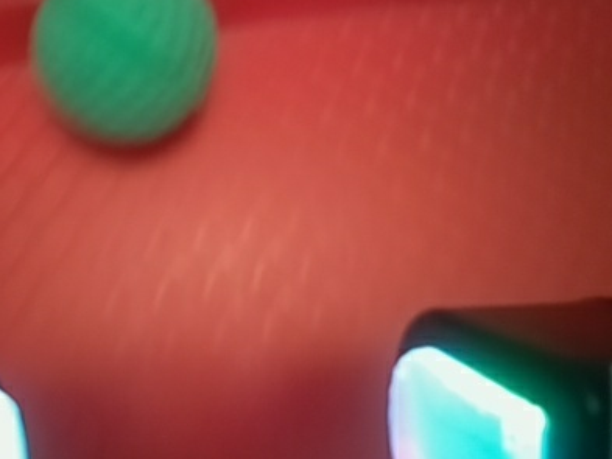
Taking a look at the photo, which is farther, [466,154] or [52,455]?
[466,154]

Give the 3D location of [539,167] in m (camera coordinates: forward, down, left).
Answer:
(0.143, -0.016, -0.061)

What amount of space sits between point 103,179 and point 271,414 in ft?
0.222

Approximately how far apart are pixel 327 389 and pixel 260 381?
1.5 cm

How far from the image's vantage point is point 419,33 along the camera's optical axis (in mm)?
144

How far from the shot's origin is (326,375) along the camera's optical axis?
12.1 centimetres

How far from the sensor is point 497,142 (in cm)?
14.2

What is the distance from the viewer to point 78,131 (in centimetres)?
12.0

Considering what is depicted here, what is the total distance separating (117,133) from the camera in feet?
0.349

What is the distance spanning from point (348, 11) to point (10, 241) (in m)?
0.107

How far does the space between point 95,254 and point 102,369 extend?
0.026m

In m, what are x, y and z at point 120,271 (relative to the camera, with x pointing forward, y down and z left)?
(0.116, 0.010, 0.043)

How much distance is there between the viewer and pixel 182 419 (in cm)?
11.2

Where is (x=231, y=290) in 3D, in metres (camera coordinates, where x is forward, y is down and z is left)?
(0.120, 0.014, 0.017)

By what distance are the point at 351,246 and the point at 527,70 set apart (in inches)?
2.83

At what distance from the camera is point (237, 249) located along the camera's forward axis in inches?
4.81

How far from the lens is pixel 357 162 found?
0.133 m

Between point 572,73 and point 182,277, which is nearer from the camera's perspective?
point 182,277

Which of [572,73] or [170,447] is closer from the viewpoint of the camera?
[170,447]

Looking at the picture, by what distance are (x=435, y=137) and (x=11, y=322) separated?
114mm

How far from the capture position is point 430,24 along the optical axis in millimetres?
145
